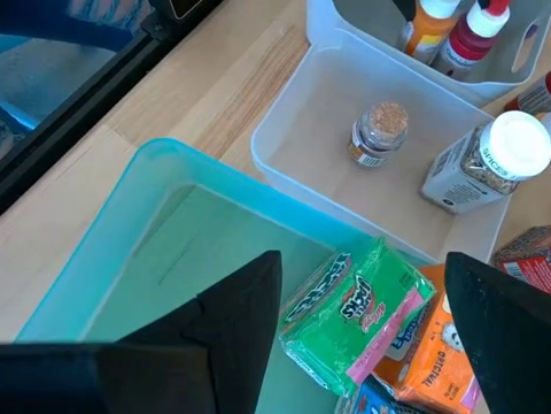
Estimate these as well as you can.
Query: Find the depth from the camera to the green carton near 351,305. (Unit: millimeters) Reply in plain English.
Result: The camera is 176 mm from the green carton near 351,305.
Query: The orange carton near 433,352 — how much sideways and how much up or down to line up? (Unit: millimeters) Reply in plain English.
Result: Slide 38 mm to the right and 74 mm down.
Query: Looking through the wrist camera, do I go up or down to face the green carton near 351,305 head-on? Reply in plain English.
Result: The answer is down.
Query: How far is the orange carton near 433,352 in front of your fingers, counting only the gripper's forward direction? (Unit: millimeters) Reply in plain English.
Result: 47 mm more.
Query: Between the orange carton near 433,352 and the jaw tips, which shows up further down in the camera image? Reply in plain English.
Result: In the camera image, the orange carton near 433,352 appears further down.
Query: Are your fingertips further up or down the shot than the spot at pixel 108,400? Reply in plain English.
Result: The fingertips are further up in the shot.
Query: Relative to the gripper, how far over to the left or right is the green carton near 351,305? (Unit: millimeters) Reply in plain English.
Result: For the green carton near 351,305: 1 mm to the left.
